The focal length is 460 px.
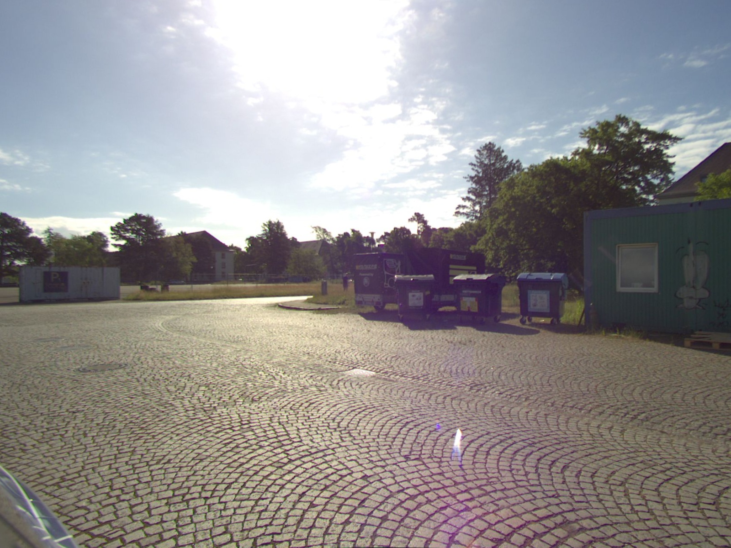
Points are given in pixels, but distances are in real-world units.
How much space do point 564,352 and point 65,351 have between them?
10.5 meters

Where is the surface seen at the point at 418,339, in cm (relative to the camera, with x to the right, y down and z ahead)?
(129, 156, 1098)

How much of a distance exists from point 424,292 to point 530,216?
19.6 m

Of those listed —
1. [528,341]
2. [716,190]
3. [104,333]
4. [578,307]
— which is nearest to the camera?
[528,341]

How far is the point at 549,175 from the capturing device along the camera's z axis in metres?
32.9

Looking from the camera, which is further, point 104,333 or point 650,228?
point 104,333

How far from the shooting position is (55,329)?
14.6 m

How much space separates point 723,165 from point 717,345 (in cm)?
6610

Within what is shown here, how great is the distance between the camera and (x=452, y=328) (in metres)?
13.1

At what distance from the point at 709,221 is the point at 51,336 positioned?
16820mm

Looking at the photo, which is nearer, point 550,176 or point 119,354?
point 119,354

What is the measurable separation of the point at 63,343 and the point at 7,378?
15.3 feet

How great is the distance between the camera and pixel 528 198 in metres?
32.9

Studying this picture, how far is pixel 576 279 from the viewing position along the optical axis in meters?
34.1

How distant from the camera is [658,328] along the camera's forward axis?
10455 millimetres

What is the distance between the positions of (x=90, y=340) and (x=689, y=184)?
69.7m

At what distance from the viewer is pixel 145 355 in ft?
30.8

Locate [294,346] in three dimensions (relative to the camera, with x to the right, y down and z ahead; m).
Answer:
(-1.61, 1.62, 10.51)

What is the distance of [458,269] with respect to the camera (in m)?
17.0

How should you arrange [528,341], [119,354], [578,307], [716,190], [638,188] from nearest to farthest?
[119,354]
[528,341]
[578,307]
[638,188]
[716,190]

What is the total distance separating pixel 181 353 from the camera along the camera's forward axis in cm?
976

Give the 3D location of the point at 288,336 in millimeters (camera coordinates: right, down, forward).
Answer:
(-2009, 1605, 12109)

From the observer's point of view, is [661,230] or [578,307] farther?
[578,307]
